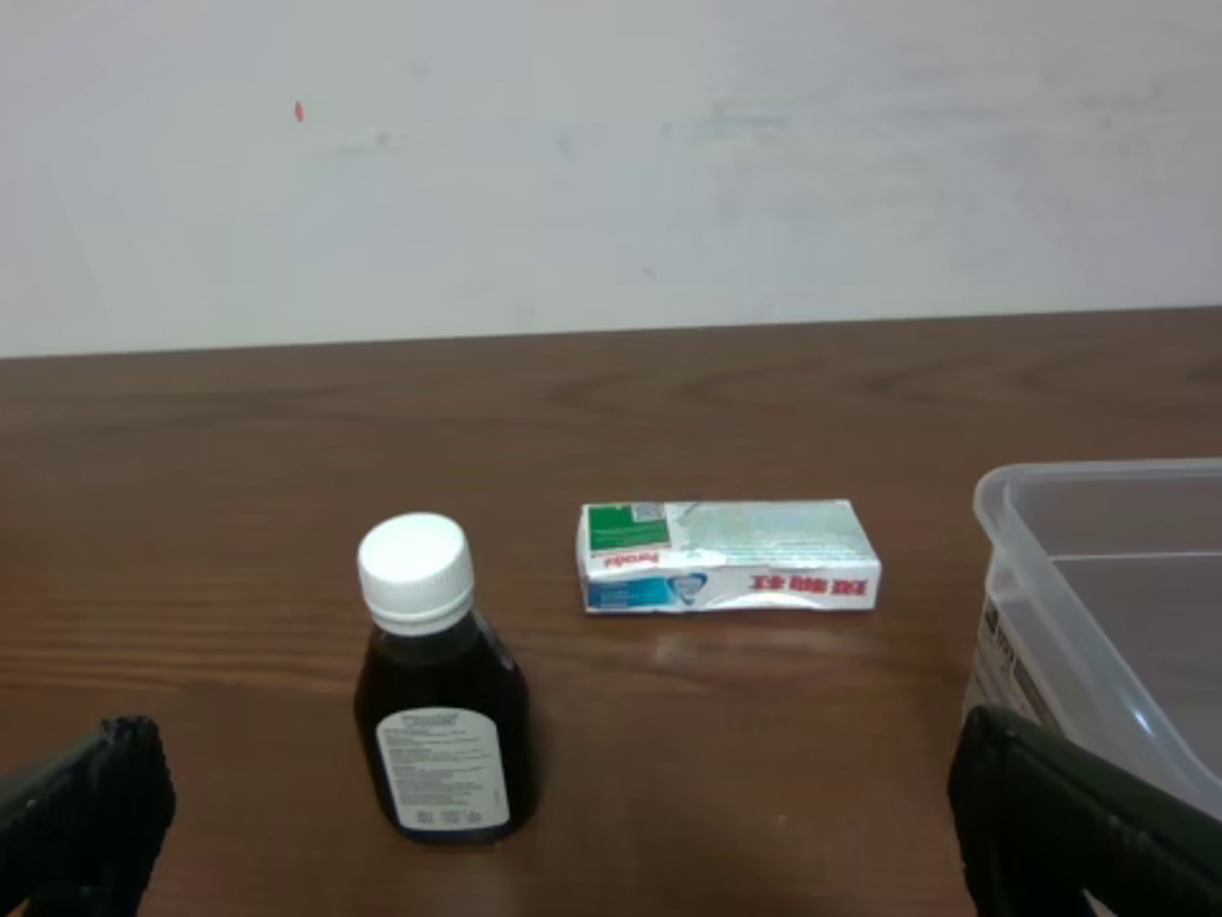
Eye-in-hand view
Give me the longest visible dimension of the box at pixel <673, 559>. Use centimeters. 12 centimeters.
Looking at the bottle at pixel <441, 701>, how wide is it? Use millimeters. 47 millimeters.
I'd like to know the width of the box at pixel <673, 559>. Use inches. 2 inches.
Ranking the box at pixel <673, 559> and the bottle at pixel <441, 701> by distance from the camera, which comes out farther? The box.
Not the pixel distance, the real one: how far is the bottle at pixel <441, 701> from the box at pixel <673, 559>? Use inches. 5 inches.
